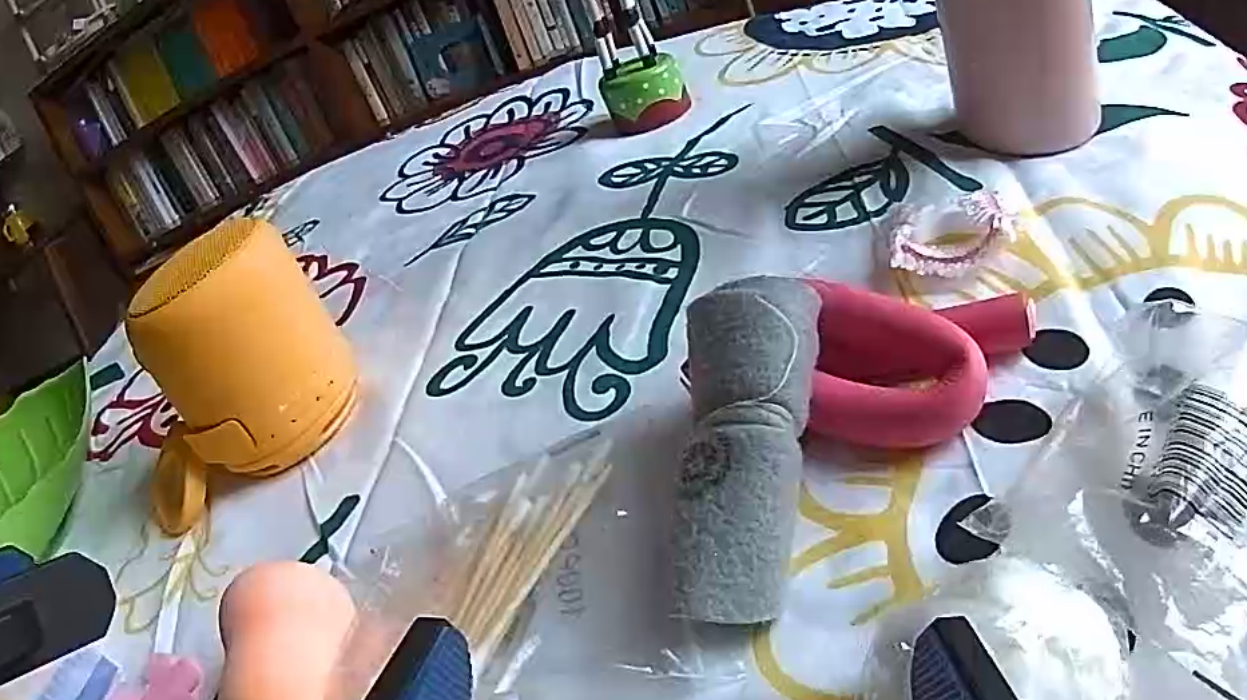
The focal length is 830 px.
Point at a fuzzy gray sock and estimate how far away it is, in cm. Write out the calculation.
Position in the image: (754, 331)
Opposite edges: (687, 446), (799, 454)
Span in pixels = √((799 - 687)² + (454 - 446)²) = 112 px
Actual span ≈ 2.6 cm
Depth = focal length · actual span / span in pixels = 830 · 2.6 / 112 = 19.3 cm
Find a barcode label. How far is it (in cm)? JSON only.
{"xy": [1214, 464], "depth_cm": 16.5}
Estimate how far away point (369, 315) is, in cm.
35.8
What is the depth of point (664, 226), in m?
0.331
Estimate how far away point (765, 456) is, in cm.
18.1
